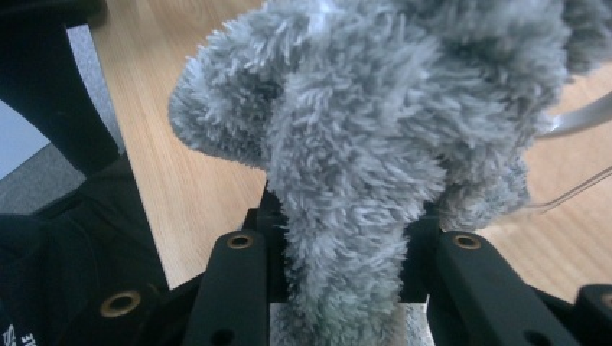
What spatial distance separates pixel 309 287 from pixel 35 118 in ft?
1.39

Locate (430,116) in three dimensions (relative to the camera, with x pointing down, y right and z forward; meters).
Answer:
(-0.011, 0.025, 0.062)

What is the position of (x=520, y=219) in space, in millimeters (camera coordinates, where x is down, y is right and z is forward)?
(29, 132, 191)

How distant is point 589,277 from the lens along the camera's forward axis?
173mm

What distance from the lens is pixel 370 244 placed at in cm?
7.0

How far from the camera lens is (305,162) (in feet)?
0.23

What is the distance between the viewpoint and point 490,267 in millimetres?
63

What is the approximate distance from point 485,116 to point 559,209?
0.596 feet

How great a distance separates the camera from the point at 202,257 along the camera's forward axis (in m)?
0.19

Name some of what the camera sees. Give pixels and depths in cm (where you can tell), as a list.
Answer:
- worktop [188,188]: 21.7 cm
- rack [576,123]
- grey fluffy cloth [376,114]: 6.3 cm

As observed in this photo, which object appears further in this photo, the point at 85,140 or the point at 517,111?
the point at 85,140

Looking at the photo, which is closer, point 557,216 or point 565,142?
point 557,216

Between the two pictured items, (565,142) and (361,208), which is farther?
(565,142)

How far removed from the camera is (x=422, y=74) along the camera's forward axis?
6.1cm

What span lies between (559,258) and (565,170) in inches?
2.44

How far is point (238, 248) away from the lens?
0.07 metres

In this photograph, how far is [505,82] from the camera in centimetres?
6.0

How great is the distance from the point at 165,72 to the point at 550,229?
308mm
